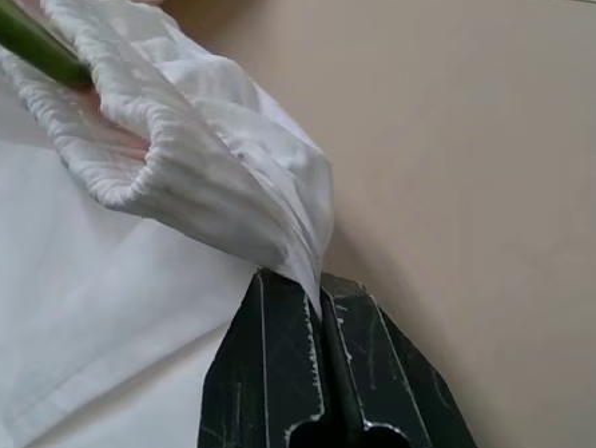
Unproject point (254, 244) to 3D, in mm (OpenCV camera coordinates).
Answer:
(-7, 3, 79)

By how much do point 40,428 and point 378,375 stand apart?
0.122 m

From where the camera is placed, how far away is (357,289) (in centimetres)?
7.7

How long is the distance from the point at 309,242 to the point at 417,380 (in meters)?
0.028

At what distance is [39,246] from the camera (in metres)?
0.191

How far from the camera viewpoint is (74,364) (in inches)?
5.80

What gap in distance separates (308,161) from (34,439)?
0.117m

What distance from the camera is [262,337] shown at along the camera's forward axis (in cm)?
6.6

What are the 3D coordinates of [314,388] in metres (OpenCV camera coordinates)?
(0.002, 0.019, 0.061)

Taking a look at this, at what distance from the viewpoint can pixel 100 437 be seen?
13.6cm

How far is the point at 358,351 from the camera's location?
6.6 centimetres

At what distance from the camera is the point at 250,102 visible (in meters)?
0.133

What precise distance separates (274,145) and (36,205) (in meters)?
0.147

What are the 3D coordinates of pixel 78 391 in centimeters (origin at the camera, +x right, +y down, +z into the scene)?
(-6.2, 4.7, 14.2)

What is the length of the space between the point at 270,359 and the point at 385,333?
16mm

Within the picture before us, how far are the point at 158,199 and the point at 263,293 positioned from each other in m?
0.019

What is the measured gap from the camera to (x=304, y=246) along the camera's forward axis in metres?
0.081

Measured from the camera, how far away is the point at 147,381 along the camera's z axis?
5.48 inches
